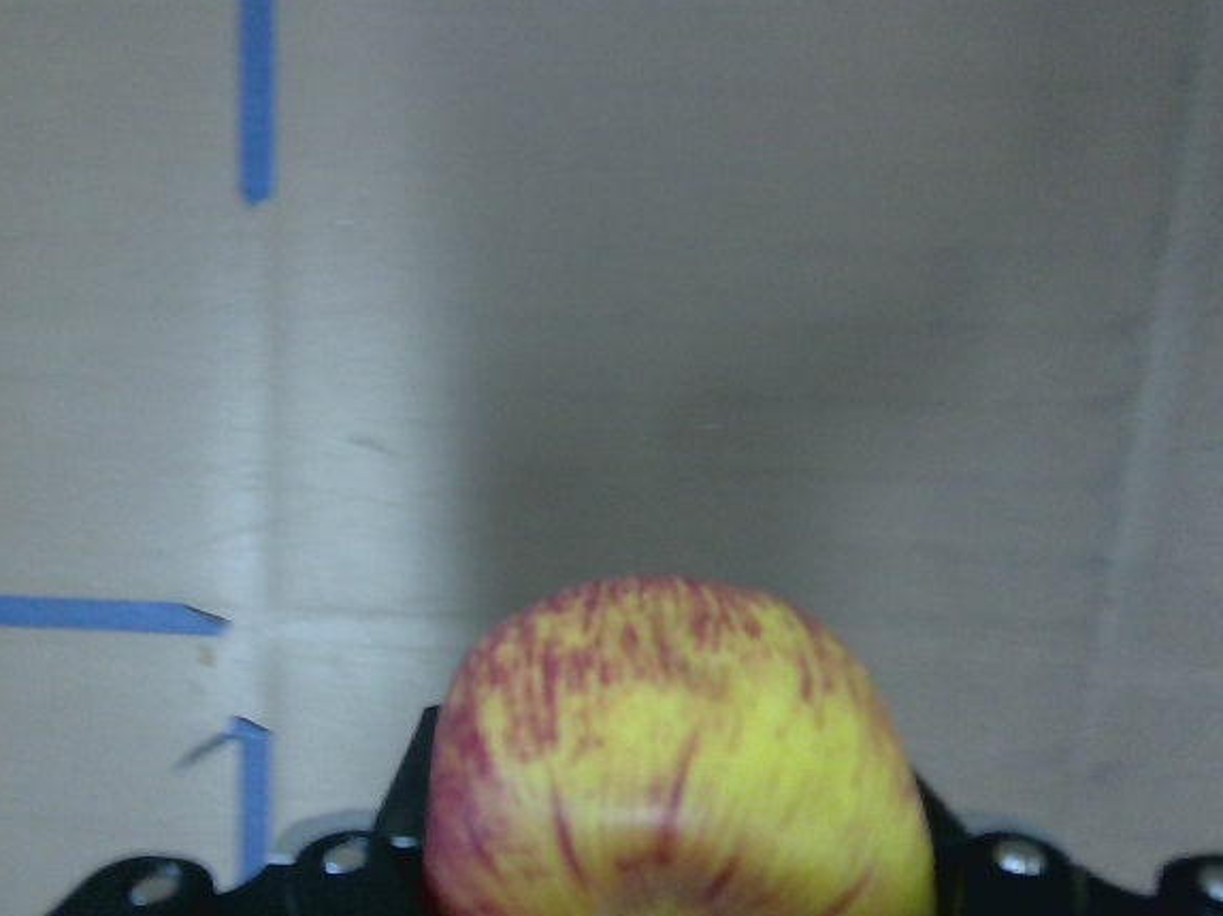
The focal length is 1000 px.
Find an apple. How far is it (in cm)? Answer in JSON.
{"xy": [672, 767], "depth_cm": 11.0}
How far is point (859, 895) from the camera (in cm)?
10.8
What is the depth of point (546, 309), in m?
0.275
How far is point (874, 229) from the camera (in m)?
0.263
